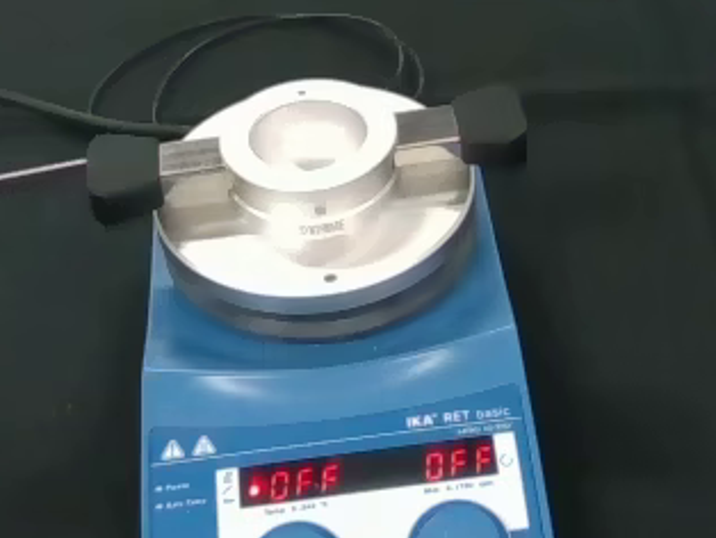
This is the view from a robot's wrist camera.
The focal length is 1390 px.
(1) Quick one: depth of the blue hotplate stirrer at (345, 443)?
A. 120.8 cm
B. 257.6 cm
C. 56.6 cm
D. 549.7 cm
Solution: C
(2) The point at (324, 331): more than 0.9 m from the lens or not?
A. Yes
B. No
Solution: B
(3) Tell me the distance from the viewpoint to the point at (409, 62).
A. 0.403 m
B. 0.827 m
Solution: B
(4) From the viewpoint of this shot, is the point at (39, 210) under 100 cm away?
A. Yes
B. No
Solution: A
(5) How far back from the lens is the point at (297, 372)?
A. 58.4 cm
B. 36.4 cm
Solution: A
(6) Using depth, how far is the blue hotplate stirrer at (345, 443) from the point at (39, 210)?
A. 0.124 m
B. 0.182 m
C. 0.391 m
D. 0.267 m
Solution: D
